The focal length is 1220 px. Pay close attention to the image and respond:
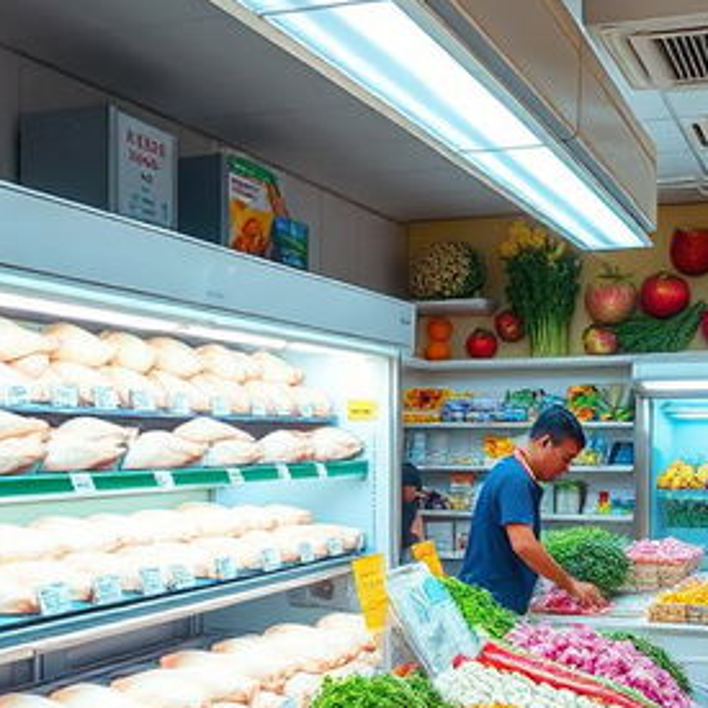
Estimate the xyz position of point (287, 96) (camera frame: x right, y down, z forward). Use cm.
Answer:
(-33, -130, 652)

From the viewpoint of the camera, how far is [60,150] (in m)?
5.32

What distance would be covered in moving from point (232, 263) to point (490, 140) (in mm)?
953

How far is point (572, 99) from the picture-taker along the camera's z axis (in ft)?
15.1

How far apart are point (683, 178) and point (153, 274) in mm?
6205

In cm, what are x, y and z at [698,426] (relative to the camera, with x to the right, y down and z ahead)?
(259, 54, 905)

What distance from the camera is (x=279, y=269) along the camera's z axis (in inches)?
159

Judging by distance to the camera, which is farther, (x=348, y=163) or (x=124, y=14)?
(x=348, y=163)

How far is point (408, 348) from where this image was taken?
195 inches

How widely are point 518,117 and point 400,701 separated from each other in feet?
5.90

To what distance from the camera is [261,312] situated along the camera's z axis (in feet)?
12.7

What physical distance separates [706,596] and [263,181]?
301 centimetres

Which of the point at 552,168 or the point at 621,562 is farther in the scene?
the point at 621,562

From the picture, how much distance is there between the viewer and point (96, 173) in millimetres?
5225

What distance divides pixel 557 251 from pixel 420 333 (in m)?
1.26

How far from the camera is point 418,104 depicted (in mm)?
3614

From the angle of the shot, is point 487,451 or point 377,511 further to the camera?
point 487,451

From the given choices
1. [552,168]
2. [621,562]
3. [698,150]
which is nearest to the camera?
[552,168]

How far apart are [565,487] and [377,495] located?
178 inches

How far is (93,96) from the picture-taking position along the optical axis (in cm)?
621

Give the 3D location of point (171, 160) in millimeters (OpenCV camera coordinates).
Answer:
(-784, -820, 5526)

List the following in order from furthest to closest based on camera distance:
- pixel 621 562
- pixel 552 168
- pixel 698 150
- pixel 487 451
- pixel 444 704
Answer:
pixel 487 451 → pixel 698 150 → pixel 621 562 → pixel 552 168 → pixel 444 704

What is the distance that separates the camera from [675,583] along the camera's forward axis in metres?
6.59
